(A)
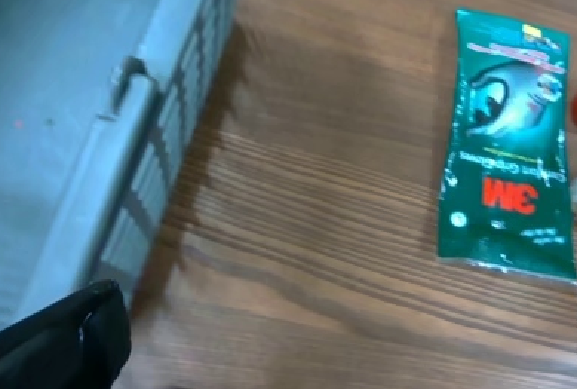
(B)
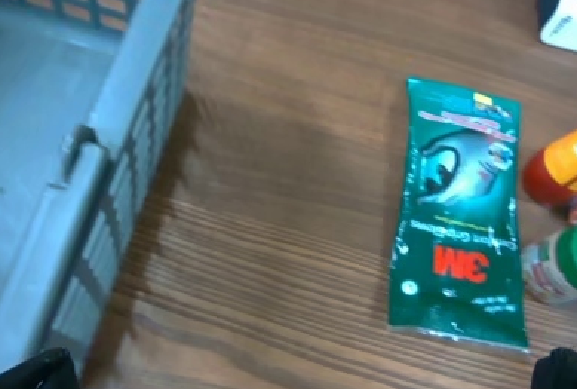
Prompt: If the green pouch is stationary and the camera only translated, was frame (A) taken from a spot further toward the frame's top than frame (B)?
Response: no

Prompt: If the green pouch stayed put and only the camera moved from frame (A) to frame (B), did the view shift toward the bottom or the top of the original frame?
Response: the top

